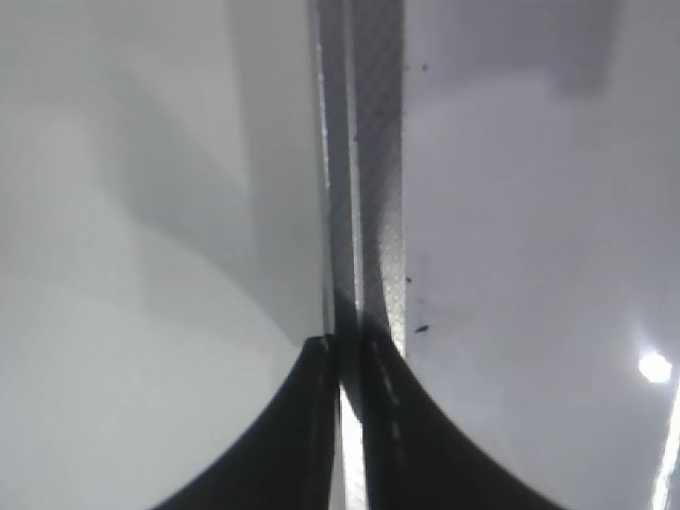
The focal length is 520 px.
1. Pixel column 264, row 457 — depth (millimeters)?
72
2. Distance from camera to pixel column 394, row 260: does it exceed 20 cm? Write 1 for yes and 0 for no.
0
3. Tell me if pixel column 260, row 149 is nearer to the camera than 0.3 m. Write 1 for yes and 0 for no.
1
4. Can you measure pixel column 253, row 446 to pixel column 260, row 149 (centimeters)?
6.1
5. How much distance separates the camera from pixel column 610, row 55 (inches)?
4.3
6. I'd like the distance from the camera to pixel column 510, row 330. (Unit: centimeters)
13.1
